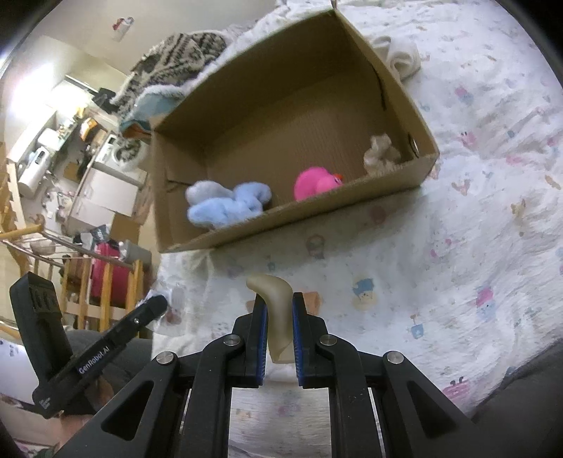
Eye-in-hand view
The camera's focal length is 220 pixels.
- For the log: distance between the spot at (422, 236) and the spot at (270, 69)? (in inches)
= 9.4
- For the log: distance between the spot at (343, 258) and the spot at (124, 178)? (in inches)
= 118.9
- For the log: distance between the spot at (419, 279) and the spot at (146, 114)? (in inches)
= 28.1
- Is the spot at (124, 178) less than 140 inches out from the lens?
= Yes
- i need the depth for the spot at (343, 258)
(in inches)
= 7.7
- please estimate depth for the spot at (147, 94)
(in inches)
= 18.6
- depth of the spot at (146, 114)
(in inches)
= 18.0
- Less than 8.5 inches between the lens and the spot at (419, 279)?
= Yes
